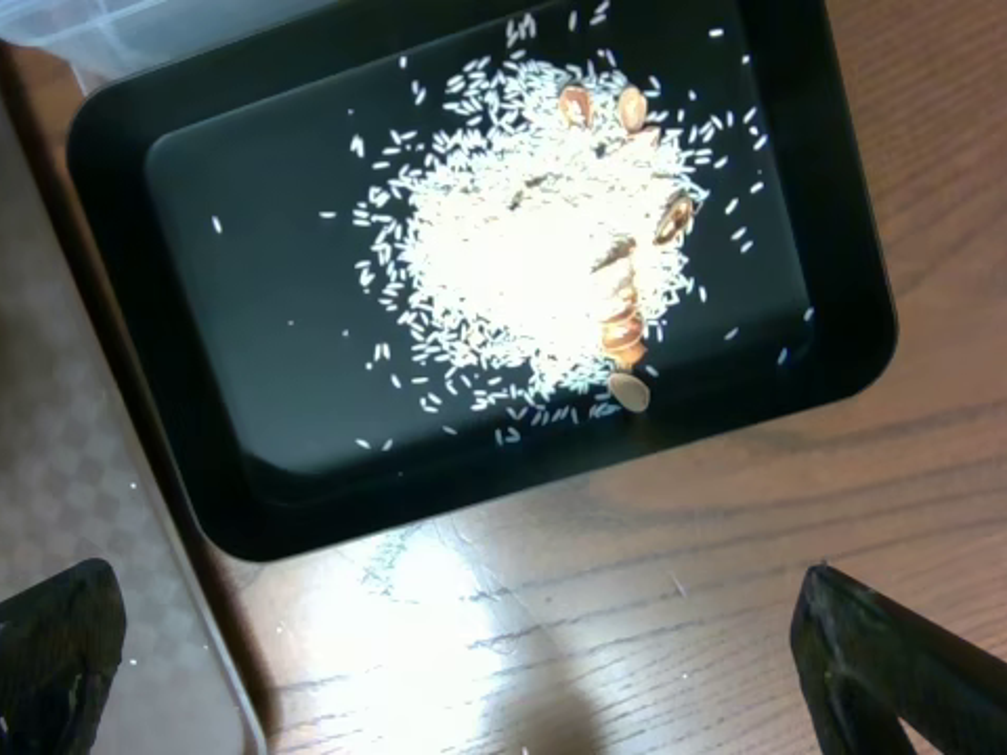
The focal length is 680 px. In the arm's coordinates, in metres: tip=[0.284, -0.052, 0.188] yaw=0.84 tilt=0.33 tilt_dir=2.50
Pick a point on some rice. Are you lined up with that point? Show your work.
Rice: pixel (519, 275)
Going straight down, the gripper lands at: (465, 408)
Gap right in the picture ≈ 0.022 m
Gap up in the picture ≈ 0.056 m
Picture right, in the arm's axes = (cos(yaw), sin(yaw)) = (cos(0.84), sin(0.84)) = (0.667, 0.745)
Picture up, in the arm's axes = (-sin(yaw), cos(yaw)) = (-0.745, 0.667)
Move = gap right × picture right + gap up × picture up = 0.022 × (0.667, 0.745) + 0.056 × (-0.745, 0.667) = (-0.027, 0.054) m
Target = tip + move = (0.284, -0.052) + (-0.027, 0.054) = (0.257, 0.002) m
Distance to move = √((-0.027)² + 0.054²) = 0.060 m
Lined up (within 0.02 m)? 0.060 ≥ 0.02, so no
